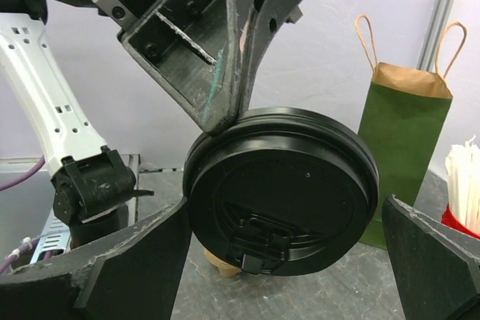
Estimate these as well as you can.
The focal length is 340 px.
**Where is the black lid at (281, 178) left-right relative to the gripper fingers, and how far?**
Left: 0.002 m.

